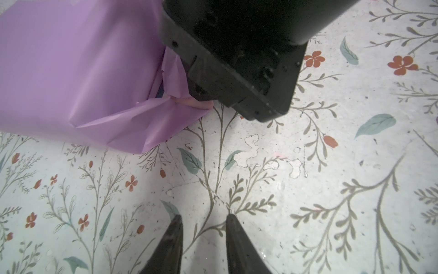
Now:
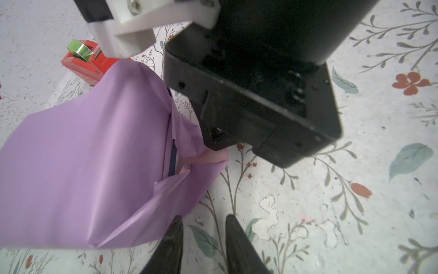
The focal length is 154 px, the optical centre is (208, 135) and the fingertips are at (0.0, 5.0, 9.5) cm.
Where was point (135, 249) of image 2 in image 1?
[125, 160]
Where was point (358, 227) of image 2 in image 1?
[318, 166]
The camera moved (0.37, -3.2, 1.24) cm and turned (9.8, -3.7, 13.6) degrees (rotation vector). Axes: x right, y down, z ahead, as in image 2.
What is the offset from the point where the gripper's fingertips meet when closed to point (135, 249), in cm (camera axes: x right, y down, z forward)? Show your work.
In image 1: (125, 160)
Lens distortion: small, but non-square pixels can throw off triangulation
Estimated depth ≈ 14.9 cm
Right of the camera ≈ -7.1 cm
Down from the camera ≈ 10.4 cm
From the fingertips = (right, down, depth) − fingertips = (-7.1, 10.4, 14.9) − (0.0, 5.0, 9.5) = (-7.1, 5.4, 5.4) cm
Between the fingers? no
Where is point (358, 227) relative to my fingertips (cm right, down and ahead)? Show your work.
In image 1: (318, 166)
Lens distortion: small
Corrected for the turn = (318, 166) rotated by (-9.8, 3.7, -13.6) degrees = (346, 166)
Parallax in y = 166 − 227 = -61 px
Pixels from centre = 166 − 135 = 31 px
Depth = (focal length × move down − pixels from centre × move ahead) / parallax = (154 × (-3.2) − 31 × 1.24) / (-61) = (-492.8 − 38.44) / (-61) = -531.24 / (-61) = 8.7 cm
Right of the camera ≈ 8.5 cm
Down from the camera ≈ 4.9 cm
From the fingertips = (right, down, depth) − fingertips = (8.5, 4.9, 8.7) − (0.0, 5.0, 9.5) = (8.5, -0.1, -0.8) cm
Between the fingers? no
